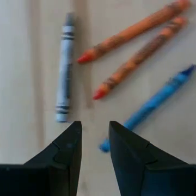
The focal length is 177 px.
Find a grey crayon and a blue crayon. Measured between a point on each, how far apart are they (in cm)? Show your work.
Grey crayon: pixel (64, 68), depth ≈ 14.5 cm
Blue crayon: pixel (153, 103), depth ≈ 13.0 cm
Offset across the image ≈ 7.3 cm
Depth offset = 14.5 - 13.0 = 1.5 cm
Straight-line distance = sqrt(offset across the image^2 + depth offset^2) = sqrt(7.3^2 + 1.5^2) = 7.5 cm
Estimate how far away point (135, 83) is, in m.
0.14
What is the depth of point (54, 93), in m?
0.15
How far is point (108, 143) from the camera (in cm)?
14.1
